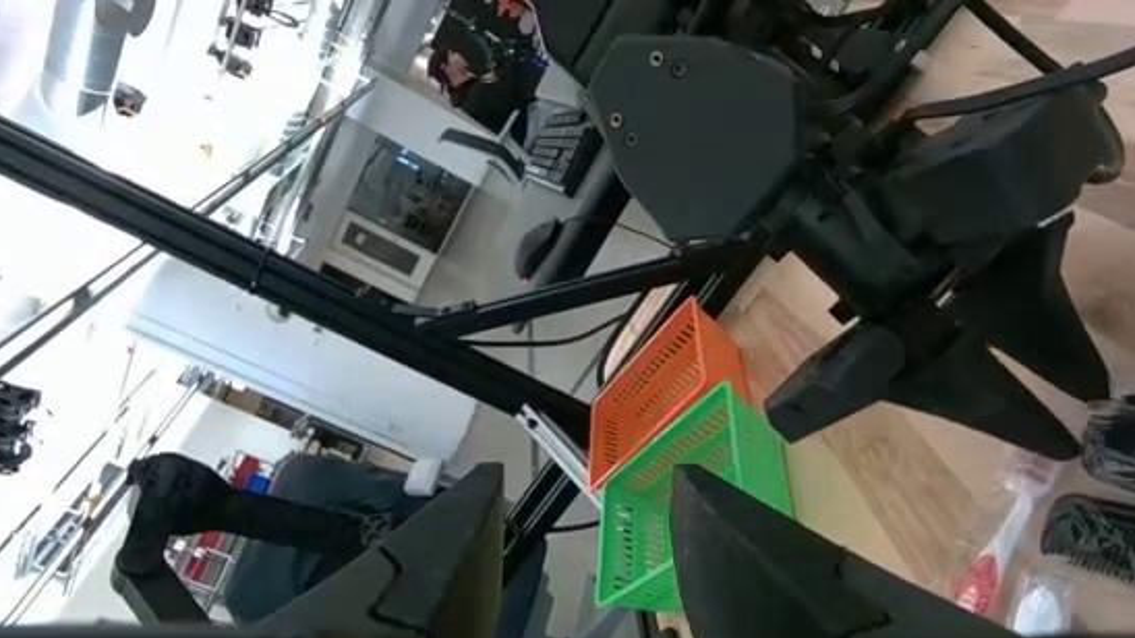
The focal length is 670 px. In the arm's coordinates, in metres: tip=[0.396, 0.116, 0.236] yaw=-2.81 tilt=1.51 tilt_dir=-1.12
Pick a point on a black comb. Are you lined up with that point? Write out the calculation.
Black comb: at (1119, 539)
Where the gripper would land if lowered straight down: right of the picture
Error right in the picture ≈ 0.010 m, after correcting for the viewing angle (in raw pixels, the point is left of the landing spot)
Error up in the picture ≈ 0.108 m
Picture right, in the arm's axes = (cos(yaw), sin(yaw)) = (cos(-2.81), sin(-2.81)) = (-0.946, -0.326)
Picture up, in the arm's axes = (-sin(yaw), cos(yaw)) = (0.326, -0.946)
Move = error right · picture right + error up · picture up = 0.010 · (-0.946, -0.326) + 0.108 · (0.326, -0.946) = (0.026, -0.105) m
Goal = tip + move = (0.396, 0.116) + (0.026, -0.105) = (0.422, 0.011) m
Length of the move = √(0.026² + (-0.105)²) = 0.108 m
Lined up (within 0.02 m)? 0.108 ≥ 0.02, so no
